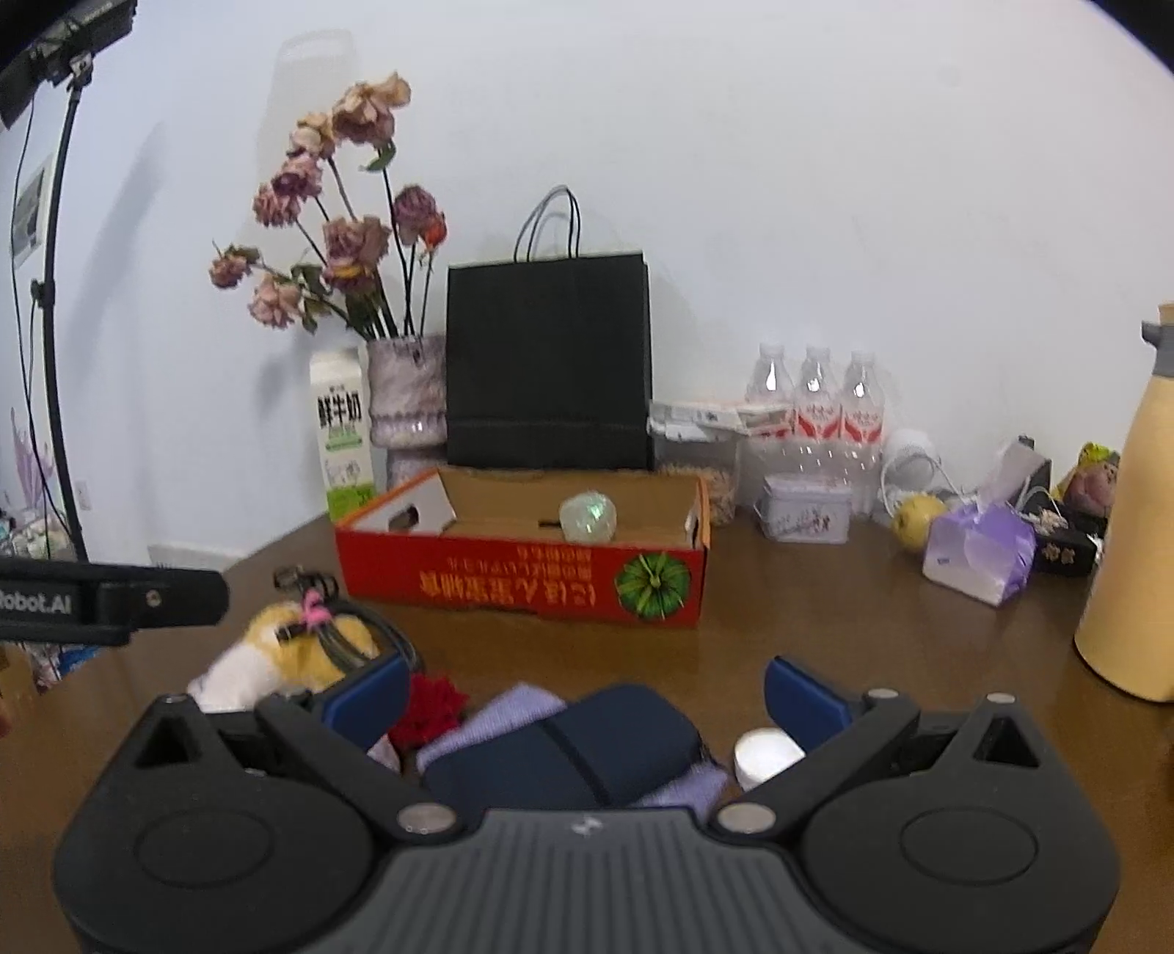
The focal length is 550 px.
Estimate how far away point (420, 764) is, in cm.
26.0
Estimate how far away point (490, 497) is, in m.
0.661
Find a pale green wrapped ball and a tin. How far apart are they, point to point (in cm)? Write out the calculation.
Pale green wrapped ball: pixel (588, 516), depth ≈ 55.8 cm
Tin: pixel (804, 507), depth ≈ 58.8 cm
Offset across the image ≈ 24.7 cm
Depth offset = 58.8 - 55.8 = 3.0 cm
Distance = sqrt(offset across the image^2 + depth offset^2) = sqrt(24.7^2 + 3.0^2) = 24.9 cm
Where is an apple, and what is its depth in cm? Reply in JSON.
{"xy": [918, 518], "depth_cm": 52.1}
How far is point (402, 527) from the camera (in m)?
0.563
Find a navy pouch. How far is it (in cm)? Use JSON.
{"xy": [566, 749], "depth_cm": 24.9}
